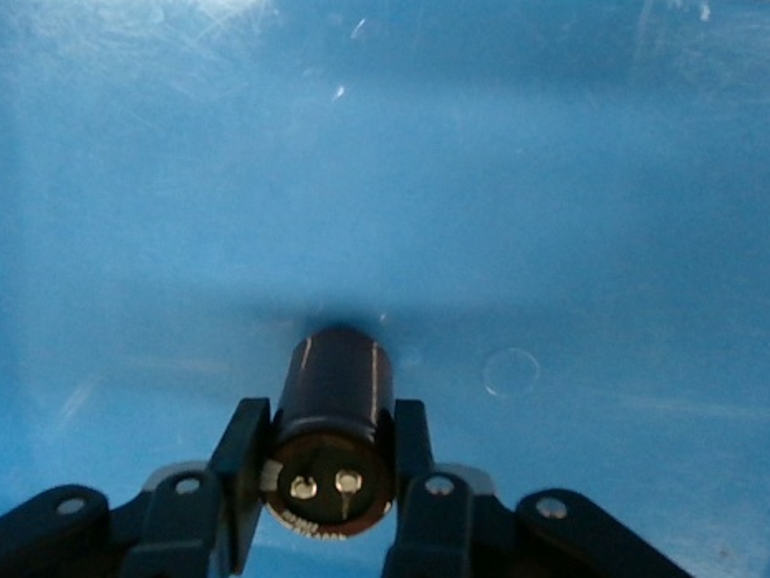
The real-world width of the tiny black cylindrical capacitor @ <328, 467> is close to 26 mm.
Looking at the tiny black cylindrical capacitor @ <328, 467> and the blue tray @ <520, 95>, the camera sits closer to the tiny black cylindrical capacitor.
